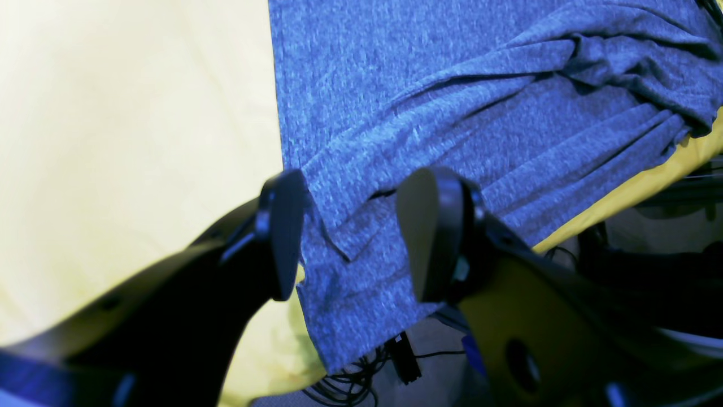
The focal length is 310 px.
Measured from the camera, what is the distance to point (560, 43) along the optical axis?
0.890 ft

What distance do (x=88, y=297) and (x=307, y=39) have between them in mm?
229

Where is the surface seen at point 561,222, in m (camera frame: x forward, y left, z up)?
(0.271, -0.172, -0.014)

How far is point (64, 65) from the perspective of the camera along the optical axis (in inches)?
7.65

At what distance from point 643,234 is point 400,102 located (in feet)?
5.630

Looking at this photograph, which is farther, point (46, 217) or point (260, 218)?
point (46, 217)

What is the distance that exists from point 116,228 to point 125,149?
52 millimetres

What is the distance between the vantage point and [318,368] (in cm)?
22.6

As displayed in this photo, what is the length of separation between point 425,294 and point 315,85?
191 millimetres

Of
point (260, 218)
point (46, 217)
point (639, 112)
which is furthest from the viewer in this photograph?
point (639, 112)

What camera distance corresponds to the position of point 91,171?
7.71 inches

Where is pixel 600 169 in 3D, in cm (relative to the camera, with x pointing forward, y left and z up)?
(27.9, -21.4, 3.4)

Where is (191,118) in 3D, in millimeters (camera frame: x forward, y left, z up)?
(212, 122, 61)

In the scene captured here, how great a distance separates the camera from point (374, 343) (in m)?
0.232

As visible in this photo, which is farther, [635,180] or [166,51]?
[635,180]

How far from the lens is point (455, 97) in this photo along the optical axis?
25.4 centimetres

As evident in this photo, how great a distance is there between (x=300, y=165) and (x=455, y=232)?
0.162m

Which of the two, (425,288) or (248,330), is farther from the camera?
(248,330)

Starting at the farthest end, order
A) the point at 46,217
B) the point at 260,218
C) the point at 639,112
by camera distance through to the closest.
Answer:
the point at 639,112, the point at 46,217, the point at 260,218

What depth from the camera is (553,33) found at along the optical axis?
26.9 cm

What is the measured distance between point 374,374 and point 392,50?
43.56 inches

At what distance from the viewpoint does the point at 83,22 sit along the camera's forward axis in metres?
0.198

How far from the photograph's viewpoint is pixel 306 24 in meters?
0.231
